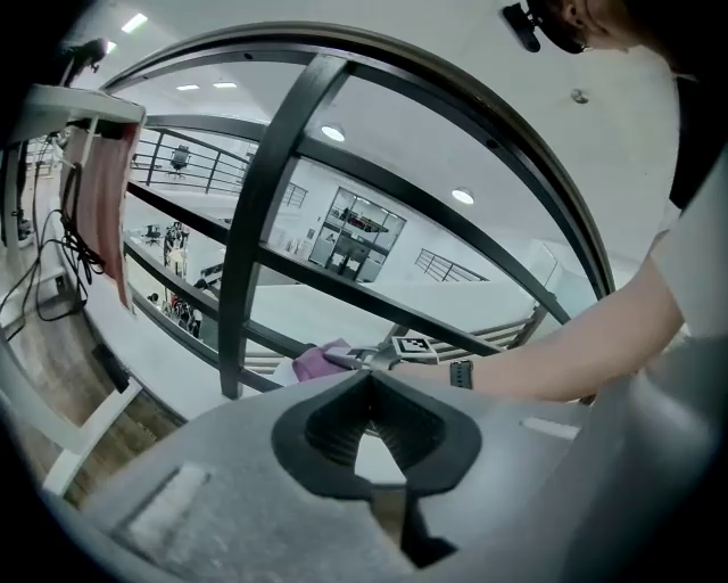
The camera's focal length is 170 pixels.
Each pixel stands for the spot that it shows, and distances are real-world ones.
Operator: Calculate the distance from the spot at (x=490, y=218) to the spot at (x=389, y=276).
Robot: About 490 cm
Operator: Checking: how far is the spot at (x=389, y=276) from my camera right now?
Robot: About 794 cm
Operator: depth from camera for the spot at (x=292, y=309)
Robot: About 201 cm
